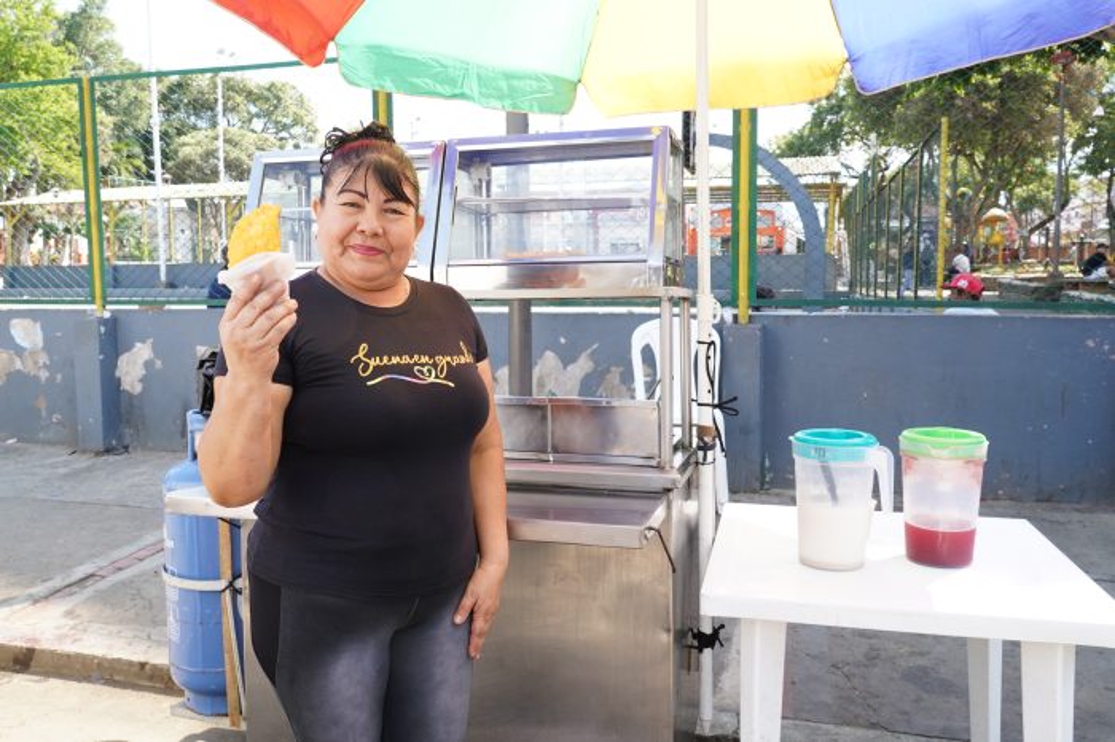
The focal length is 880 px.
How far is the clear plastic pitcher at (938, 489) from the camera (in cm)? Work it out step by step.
Edge pixels: (942, 426), (942, 568)
Real size ≈ 32.1 cm
Apparent size = 568 - 426 = 142 px
Distance = focal length * real size / apparent size = 880 * 32.1 / 142 = 198.9 cm
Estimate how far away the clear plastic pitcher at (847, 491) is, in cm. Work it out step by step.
Edge pixels: (840, 428), (840, 571)
Real size ≈ 32.3 cm
Apparent size = 571 - 428 = 143 px
Distance = focal length * real size / apparent size = 880 * 32.3 / 143 = 198.8 cm
